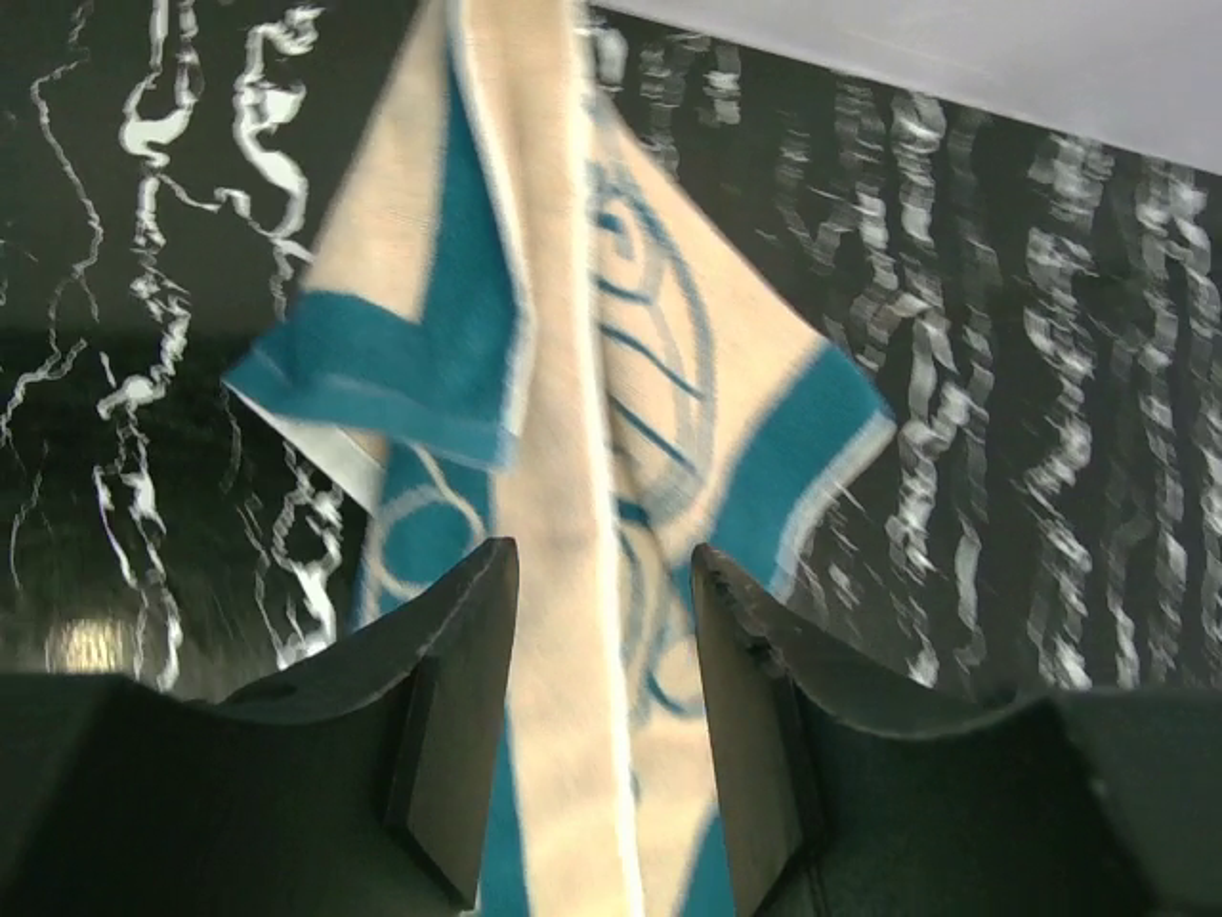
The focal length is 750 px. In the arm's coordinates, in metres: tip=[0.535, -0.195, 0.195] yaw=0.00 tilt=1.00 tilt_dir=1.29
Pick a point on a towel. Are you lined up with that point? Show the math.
Towel: pixel (524, 348)
Where the gripper would land if it went straight down: (440, 539)
Offset right in the image ≈ 0.026 m
Offset up in the image ≈ 0.077 m
Image right, in the arm's axes = (cos(yaw), sin(yaw)) = (cos(0.00), sin(0.00)) = (1.000, 0.000)
Image up, in the arm's axes = (-sin(yaw), cos(yaw)) = (0.000, 1.000)
Move = offset right · image right + offset up · image up = 0.026 · (1.000, 0.000) + 0.077 · (0.000, 1.000) = (0.026, 0.077) m
Goal = tip + move = (0.535, -0.195) + (0.026, 0.077) = (0.561, -0.118) m
Length of the move = √(0.026² + 0.077²) = 0.081 m
Lined up (within 0.02 m)? 0.081 ≥ 0.02, so no
